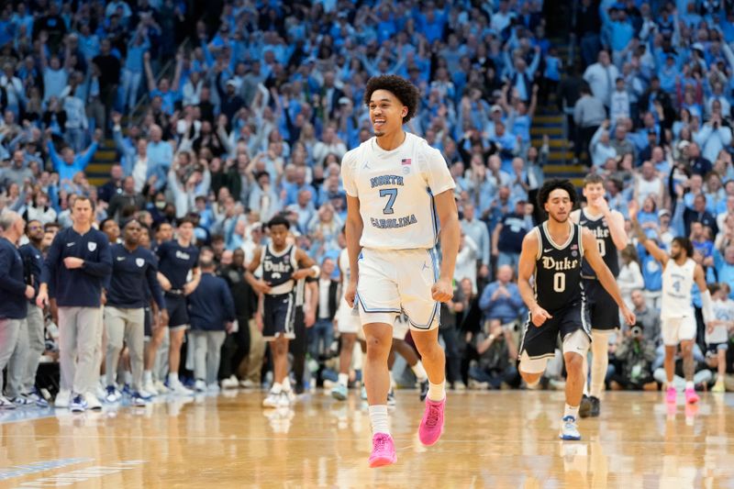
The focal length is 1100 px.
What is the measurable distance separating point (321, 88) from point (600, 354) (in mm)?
12764

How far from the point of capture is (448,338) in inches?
683

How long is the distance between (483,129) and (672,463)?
14.7 meters

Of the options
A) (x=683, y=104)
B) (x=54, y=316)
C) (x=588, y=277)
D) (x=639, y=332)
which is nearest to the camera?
(x=588, y=277)

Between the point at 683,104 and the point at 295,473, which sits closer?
the point at 295,473

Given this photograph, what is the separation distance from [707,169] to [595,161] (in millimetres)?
2228

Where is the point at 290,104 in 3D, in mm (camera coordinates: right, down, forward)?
(-1565, -2867, 22469)

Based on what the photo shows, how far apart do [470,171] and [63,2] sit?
39.2 ft

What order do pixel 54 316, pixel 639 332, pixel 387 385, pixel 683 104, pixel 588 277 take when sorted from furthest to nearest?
pixel 683 104 → pixel 639 332 → pixel 54 316 → pixel 588 277 → pixel 387 385

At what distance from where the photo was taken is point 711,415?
11.7 metres

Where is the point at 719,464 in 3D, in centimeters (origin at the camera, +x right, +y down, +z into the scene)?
(233, 146, 728)

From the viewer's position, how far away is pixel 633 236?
17.6 m

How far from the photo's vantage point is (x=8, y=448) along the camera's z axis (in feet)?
27.2

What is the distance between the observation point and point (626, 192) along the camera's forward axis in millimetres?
19125

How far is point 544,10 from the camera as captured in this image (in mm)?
25812

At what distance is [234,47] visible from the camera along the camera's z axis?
24.9 m

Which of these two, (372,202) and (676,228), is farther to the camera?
(676,228)

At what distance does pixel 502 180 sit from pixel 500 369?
3763 mm

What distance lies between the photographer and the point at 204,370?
16.5m

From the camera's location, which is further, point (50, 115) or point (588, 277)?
point (50, 115)

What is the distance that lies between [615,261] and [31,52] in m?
17.1

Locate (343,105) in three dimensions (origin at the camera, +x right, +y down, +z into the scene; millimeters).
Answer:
(-466, -2761, 21922)

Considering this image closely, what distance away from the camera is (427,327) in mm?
7152
